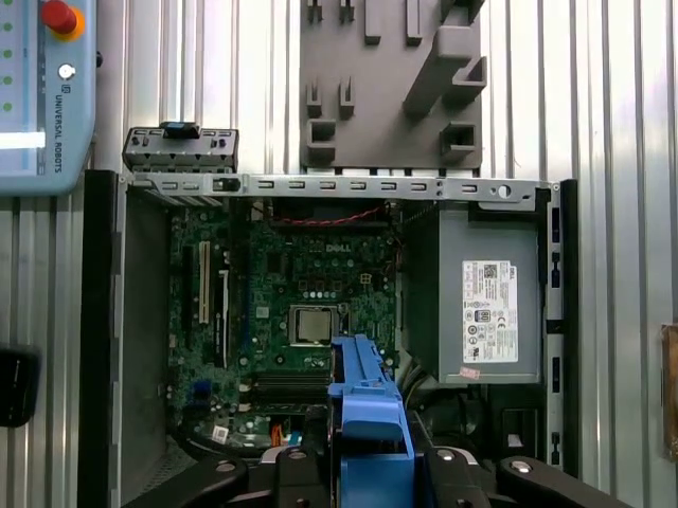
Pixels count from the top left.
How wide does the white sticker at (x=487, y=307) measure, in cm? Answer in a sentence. From the image, the width of the white sticker at (x=487, y=307) is estimated at 4.3 centimeters.
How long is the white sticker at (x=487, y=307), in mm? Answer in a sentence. The maximum extent of the white sticker at (x=487, y=307) is roughly 77 millimeters.
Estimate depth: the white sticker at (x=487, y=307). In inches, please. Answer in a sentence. Along the camera's viewing axis, the white sticker at (x=487, y=307) is 12.5 inches out.
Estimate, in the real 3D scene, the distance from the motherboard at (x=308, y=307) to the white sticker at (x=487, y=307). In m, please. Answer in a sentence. A string stretched from the motherboard at (x=308, y=307) to the white sticker at (x=487, y=307) would measure 0.195 meters.
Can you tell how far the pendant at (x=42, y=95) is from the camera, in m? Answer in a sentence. The pendant at (x=42, y=95) sits 0.425 meters from the camera.
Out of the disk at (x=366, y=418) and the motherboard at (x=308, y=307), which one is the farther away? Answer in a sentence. Of the disk at (x=366, y=418) and the motherboard at (x=308, y=307), the more remote from the camera is the motherboard.
